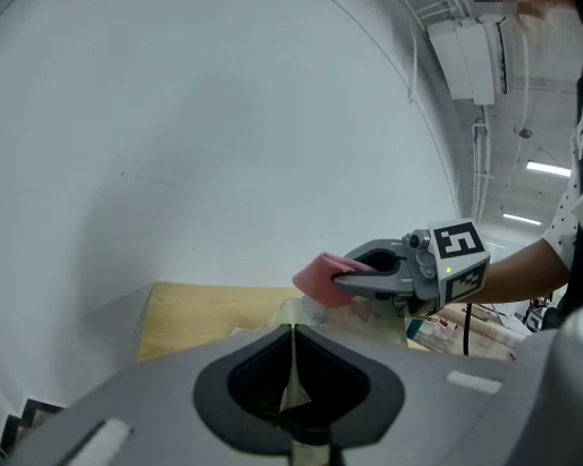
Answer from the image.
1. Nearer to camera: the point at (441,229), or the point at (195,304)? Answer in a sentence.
Of the point at (195,304) and the point at (441,229), the one nearer the lens is the point at (441,229).
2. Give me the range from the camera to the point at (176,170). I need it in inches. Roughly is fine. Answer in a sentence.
The estimated depth of the point at (176,170) from the camera is 14 inches.
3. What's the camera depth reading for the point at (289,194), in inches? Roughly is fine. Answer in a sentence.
The point at (289,194) appears at a camera distance of 21 inches.
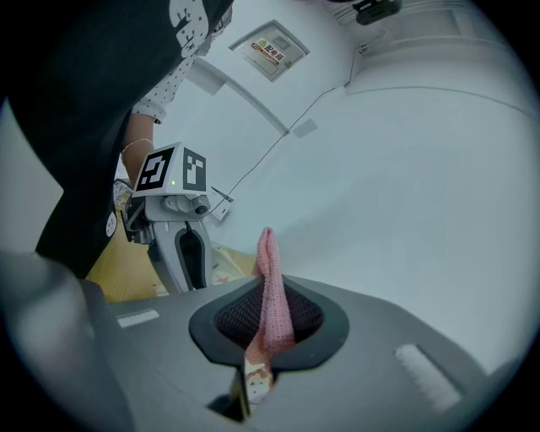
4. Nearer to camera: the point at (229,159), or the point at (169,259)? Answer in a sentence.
Of the point at (169,259) and the point at (229,159), the one nearer the lens is the point at (169,259).
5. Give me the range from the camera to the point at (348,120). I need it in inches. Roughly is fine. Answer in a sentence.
The estimated depth of the point at (348,120) from the camera is 26 inches.
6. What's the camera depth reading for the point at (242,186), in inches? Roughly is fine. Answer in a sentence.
The point at (242,186) appears at a camera distance of 46 inches.
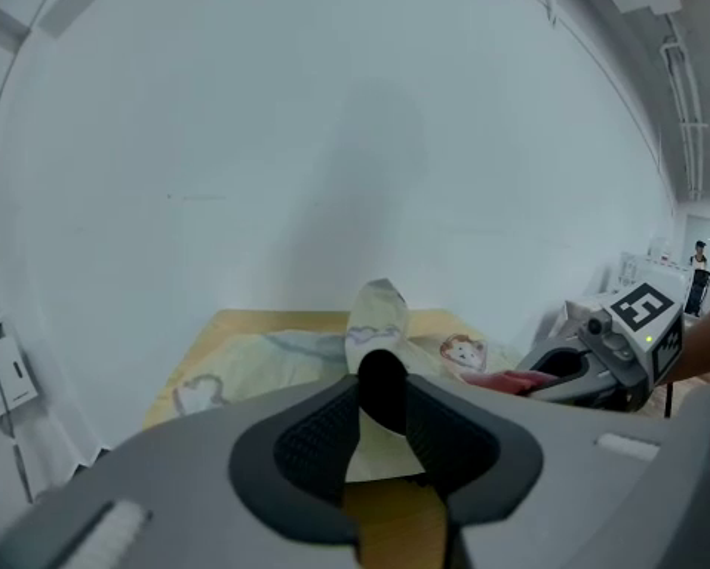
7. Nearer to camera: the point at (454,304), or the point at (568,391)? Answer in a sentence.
Of the point at (568,391) and the point at (454,304), the one nearer the lens is the point at (568,391).
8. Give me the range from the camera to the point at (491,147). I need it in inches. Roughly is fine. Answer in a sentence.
The estimated depth of the point at (491,147) from the camera is 20 inches.
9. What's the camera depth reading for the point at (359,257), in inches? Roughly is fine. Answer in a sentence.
The point at (359,257) appears at a camera distance of 21 inches.
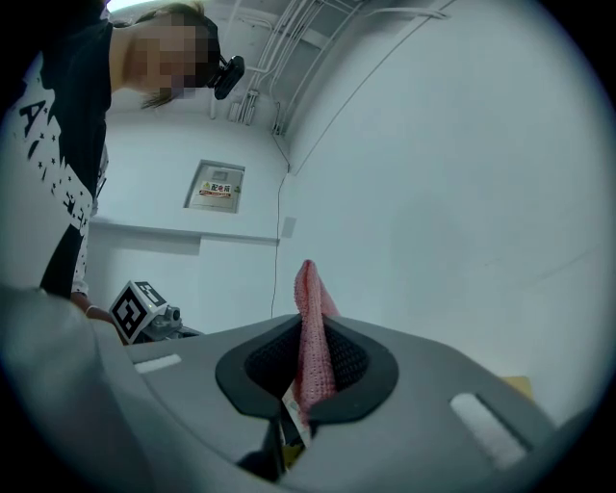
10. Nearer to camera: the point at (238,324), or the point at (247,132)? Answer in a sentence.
Of the point at (247,132) and the point at (238,324), the one nearer the lens is the point at (238,324).
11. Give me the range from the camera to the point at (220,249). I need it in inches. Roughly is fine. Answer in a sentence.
The estimated depth of the point at (220,249) from the camera is 42 inches.
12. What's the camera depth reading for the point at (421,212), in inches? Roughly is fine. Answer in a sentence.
The point at (421,212) appears at a camera distance of 15 inches.
